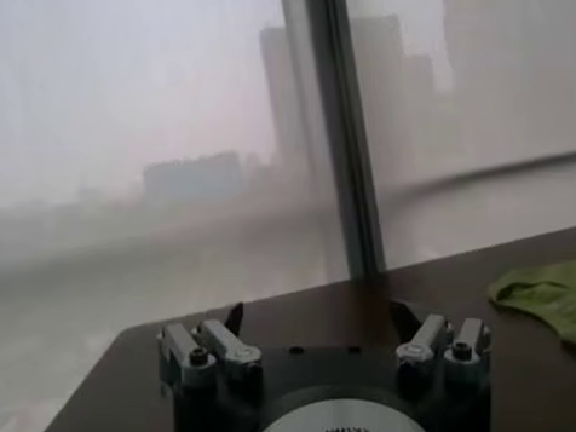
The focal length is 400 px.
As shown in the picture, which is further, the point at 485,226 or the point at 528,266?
the point at 485,226

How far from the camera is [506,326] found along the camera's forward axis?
495 mm

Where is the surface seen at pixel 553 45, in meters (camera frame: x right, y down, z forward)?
(0.702, -0.450, 1.015)

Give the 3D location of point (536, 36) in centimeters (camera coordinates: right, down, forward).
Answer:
(64.9, -46.7, 100.5)

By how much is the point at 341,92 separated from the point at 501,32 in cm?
45.9

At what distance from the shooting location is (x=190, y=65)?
2.869ft

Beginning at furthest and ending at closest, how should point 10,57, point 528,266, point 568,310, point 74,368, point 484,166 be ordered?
point 484,166 → point 74,368 → point 10,57 → point 528,266 → point 568,310

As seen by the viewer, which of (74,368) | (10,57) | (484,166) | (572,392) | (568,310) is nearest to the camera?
(572,392)

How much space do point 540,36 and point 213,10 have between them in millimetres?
834

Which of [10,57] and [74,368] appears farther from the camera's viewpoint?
[74,368]

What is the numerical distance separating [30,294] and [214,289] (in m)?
0.394

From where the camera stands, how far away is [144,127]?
87.8 cm

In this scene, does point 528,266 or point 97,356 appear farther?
point 97,356

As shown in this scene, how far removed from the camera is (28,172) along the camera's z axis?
0.851 metres

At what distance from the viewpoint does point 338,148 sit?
3.127ft

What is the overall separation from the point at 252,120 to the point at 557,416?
0.770 metres

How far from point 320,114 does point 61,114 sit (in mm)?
560

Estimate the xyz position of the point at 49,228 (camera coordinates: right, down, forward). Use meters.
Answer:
(-0.517, 0.026, 0.876)

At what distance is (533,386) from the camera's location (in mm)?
374

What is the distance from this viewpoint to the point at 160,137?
34.91 inches

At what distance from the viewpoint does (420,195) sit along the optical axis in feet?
3.320

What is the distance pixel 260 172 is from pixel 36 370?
66.6 cm

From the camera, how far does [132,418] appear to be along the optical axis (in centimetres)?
45.2
